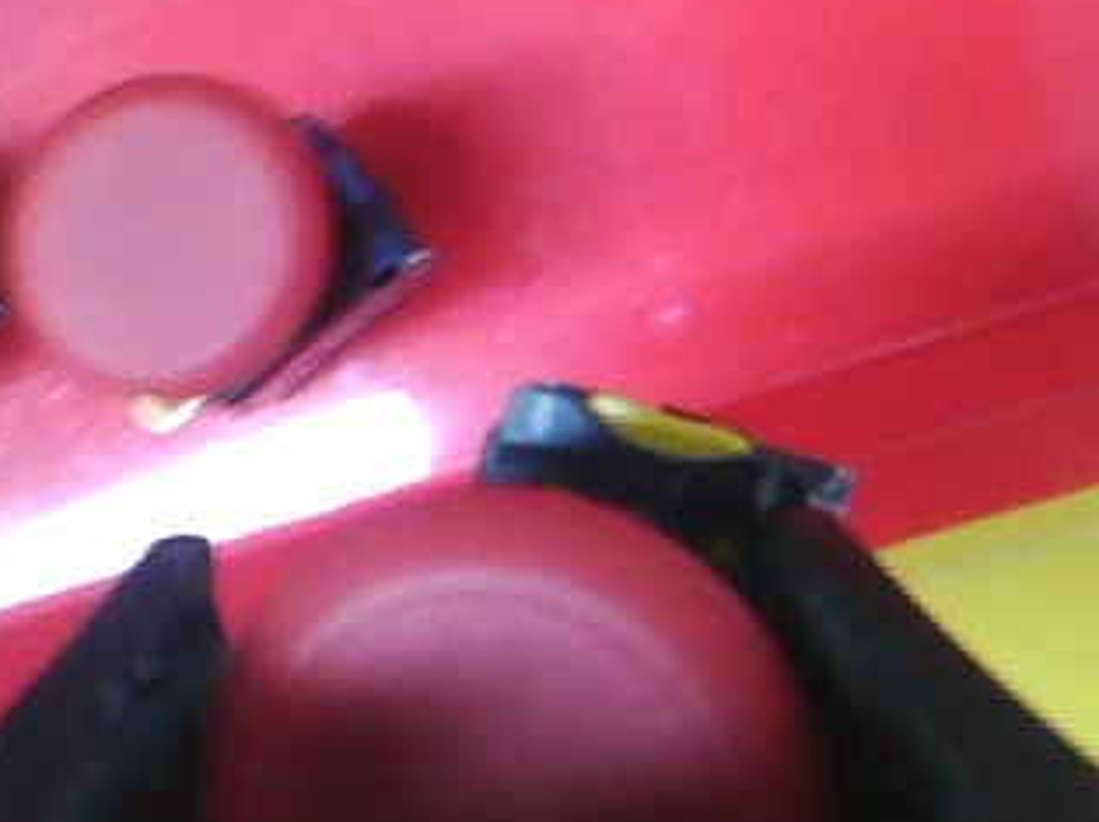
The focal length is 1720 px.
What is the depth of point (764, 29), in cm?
26.8
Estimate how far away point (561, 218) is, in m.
0.269
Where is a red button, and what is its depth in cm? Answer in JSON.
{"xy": [523, 788], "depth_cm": 8.9}
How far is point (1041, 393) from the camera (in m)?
0.233
